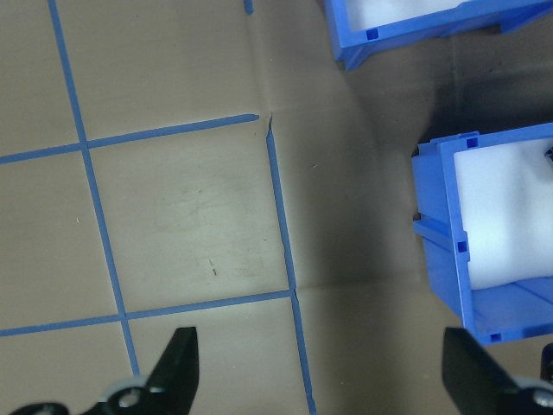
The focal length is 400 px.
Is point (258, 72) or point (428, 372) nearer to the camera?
point (258, 72)

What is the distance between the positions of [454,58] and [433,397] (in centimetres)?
45.1

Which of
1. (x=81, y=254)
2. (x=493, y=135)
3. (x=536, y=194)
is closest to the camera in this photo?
(x=493, y=135)

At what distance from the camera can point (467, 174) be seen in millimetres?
492

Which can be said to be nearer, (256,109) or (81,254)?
(256,109)

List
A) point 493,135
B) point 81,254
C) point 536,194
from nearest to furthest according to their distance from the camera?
point 493,135 < point 536,194 < point 81,254

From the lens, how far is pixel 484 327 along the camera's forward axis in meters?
0.419

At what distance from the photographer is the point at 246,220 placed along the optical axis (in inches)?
20.75

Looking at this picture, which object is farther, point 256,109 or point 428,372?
point 428,372

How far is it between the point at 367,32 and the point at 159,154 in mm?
298

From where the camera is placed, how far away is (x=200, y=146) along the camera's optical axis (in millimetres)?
514

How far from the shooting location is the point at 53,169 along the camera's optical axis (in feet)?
1.727

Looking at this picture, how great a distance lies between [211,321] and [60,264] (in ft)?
0.721

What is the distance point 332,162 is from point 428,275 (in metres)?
0.196

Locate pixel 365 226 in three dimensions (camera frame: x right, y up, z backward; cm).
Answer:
(11.2, -2.4, -52.2)

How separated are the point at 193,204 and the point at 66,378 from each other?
1.051ft

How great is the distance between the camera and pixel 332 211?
520mm

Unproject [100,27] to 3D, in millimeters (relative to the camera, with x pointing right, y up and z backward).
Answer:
(-223, 224, -495)

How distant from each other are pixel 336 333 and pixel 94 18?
0.511 m

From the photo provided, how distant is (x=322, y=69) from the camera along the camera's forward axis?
49.2 centimetres

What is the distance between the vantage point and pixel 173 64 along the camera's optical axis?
499mm

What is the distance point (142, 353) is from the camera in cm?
56.4

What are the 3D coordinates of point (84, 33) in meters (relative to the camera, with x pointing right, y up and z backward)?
(-0.244, 0.217, -0.497)
